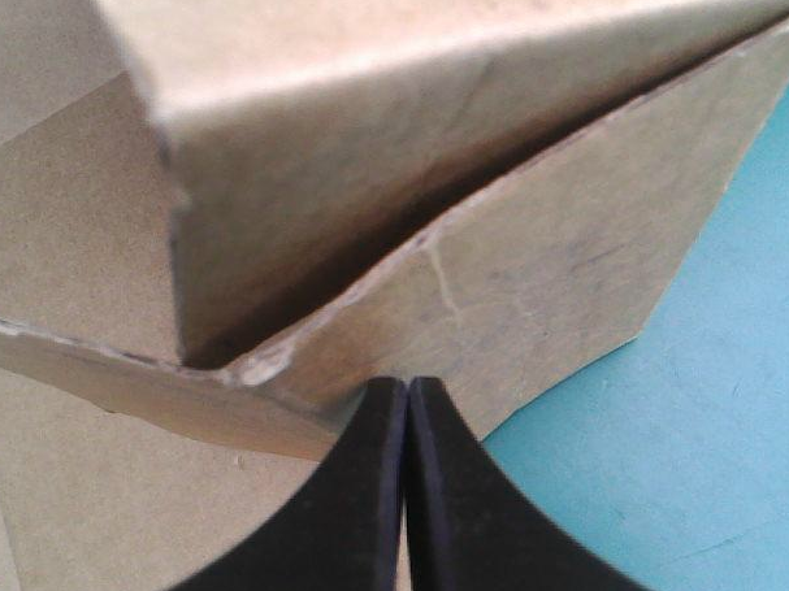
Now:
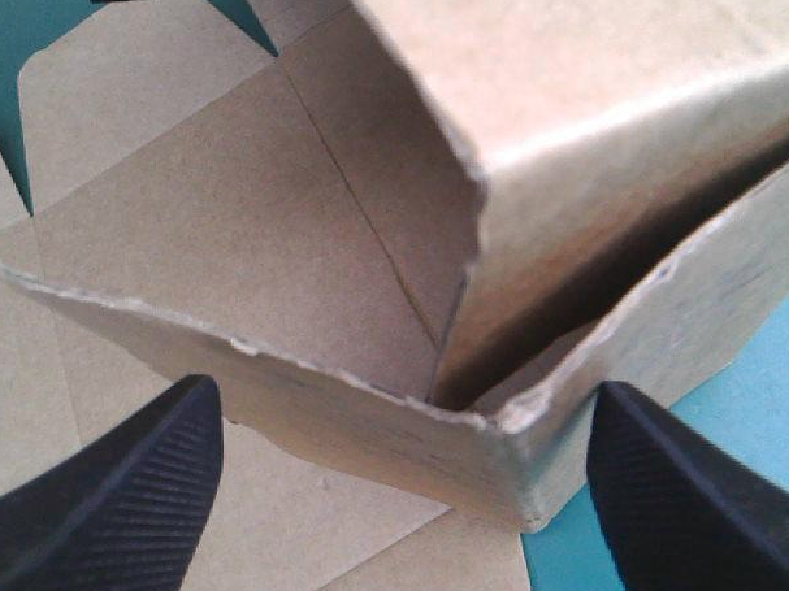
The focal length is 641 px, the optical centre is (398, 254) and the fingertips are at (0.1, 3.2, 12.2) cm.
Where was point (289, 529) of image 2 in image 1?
[202, 509]
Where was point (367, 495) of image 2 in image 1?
[284, 472]
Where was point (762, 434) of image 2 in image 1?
[665, 407]
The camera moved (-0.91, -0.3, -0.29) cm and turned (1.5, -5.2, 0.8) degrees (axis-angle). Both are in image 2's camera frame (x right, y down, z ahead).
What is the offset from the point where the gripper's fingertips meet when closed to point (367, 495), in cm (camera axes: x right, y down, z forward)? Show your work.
Same point in image 1: (284, 472)
Lens distortion: small
Without the rotation = (284, 472) rotated by (-1.5, 5.2, -0.8) degrees = (346, 489)
Parallax in x = 346 − 367 = -21 px
Pixels from centre = 346 − 398 = -52 px
Depth = (focal length × move right − pixels from centre × move ahead) ÷ parallax = (641 × (-0.91) − (-52) × (-0.29)) ÷ (-21) = (-583.31 − 15.08) ÷ (-21) = -598.39 ÷ (-21) = 28.5 cm
Right of the camera = (x − centre x) × depth ÷ focal length = (367 − 398) × 28.5 ÷ 641 = -1.4 cm
Down from the camera = (y − centre y) × depth ÷ focal length = (495 − 254) × 28.5 ÷ 641 = 10.7 cm
From the fingertips = (right, down, depth) − fingertips = (-1.4, 10.7, 28.5) − (0.1, 3.2, 12.2) = (-1.5, 7.5, 16.3) cm
Between the fingers? no
